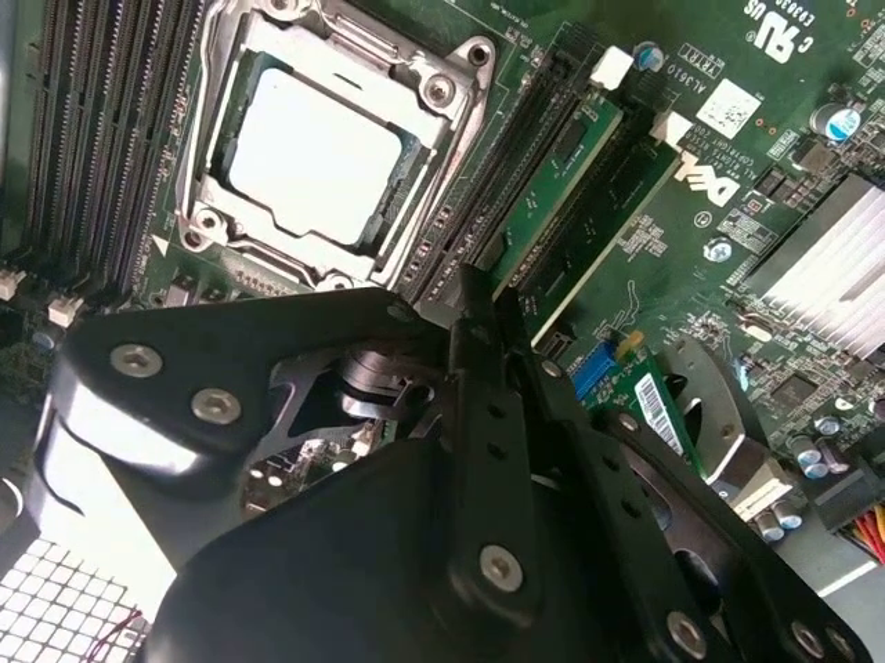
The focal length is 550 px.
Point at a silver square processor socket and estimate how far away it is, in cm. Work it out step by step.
Location: (311, 159)
Edges: (241, 129), (379, 198)
Size in pixels = √((379 - 241)² + (198 - 129)²) = 154 px
Physical size ≈ 4.4 cm
Depth = focal length × physical size / size in pixels = 550 × 4.4 / 154 = 15.7 cm
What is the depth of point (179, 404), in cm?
7.2
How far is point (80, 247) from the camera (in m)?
0.188
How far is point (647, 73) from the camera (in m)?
0.144
